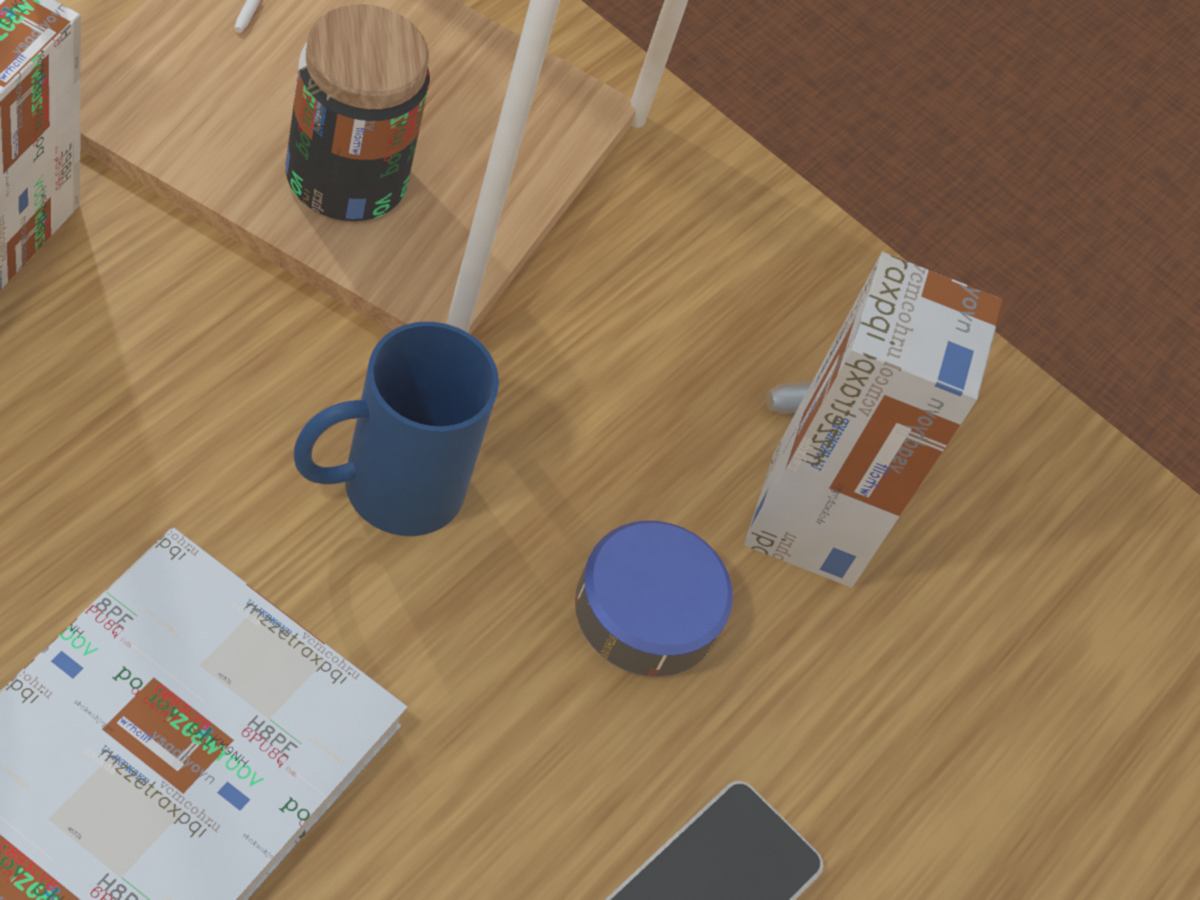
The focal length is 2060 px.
- est. distance the jar located at x=357, y=112 to the box located at x=874, y=419 (centimetres): 34.4
- lens-to-jar located at x=357, y=112 distance (centimetres): 117.1
- distance camera to the can located at x=653, y=598 (centimetres): 113.9
- deeper of the mug located at x=399, y=452 and the spot at x=138, y=53: spot at x=138, y=53
- the spot at x=689, y=709 z-depth (centimetres): 114.7
